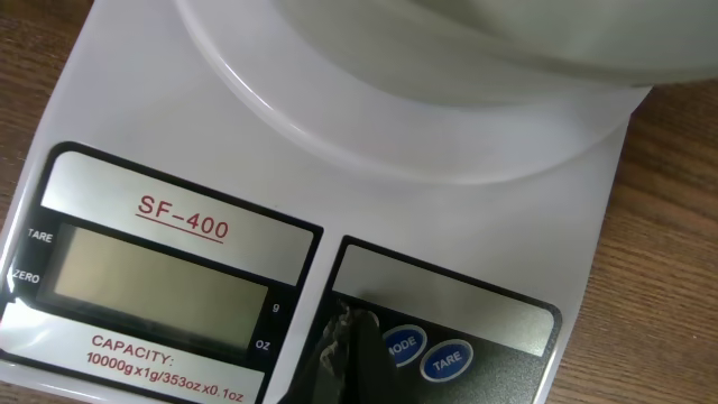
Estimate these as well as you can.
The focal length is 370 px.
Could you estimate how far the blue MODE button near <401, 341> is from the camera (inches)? around 3.9 in
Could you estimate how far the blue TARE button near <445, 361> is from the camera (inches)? around 4.0 in
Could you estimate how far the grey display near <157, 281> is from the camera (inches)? around 3.6 in
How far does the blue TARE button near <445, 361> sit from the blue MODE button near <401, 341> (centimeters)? around 1.4 cm
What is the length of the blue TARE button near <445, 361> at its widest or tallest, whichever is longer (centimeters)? around 1.6 cm
